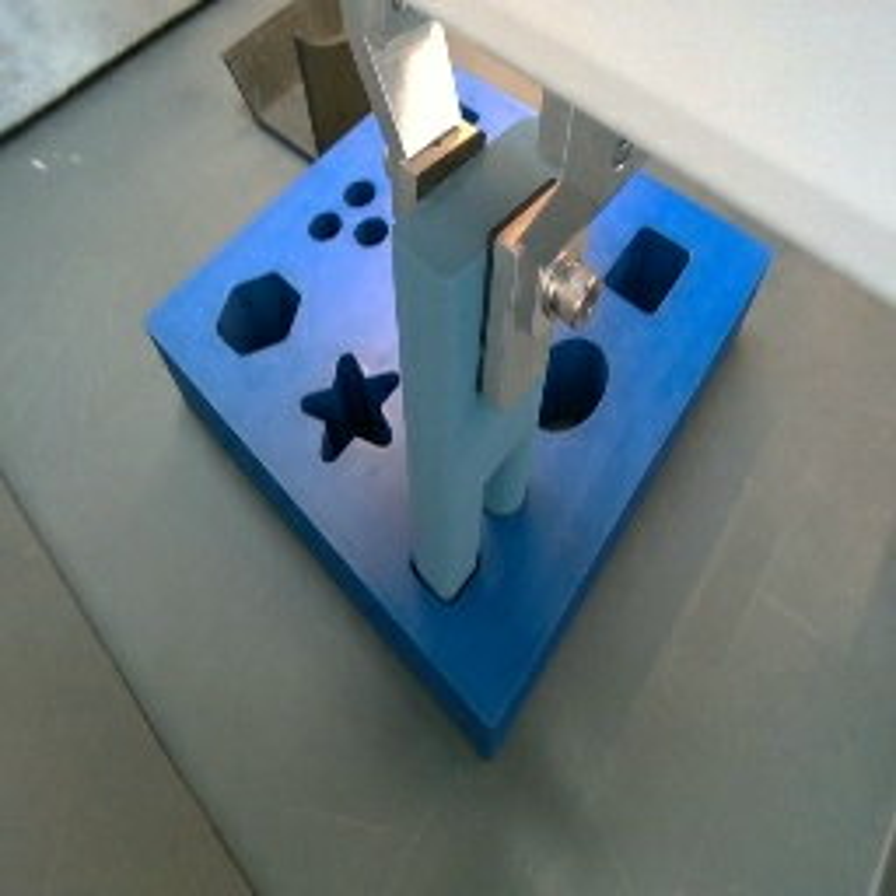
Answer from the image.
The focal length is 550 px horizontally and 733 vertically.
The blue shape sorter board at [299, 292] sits 27.9 centimetres from the camera.
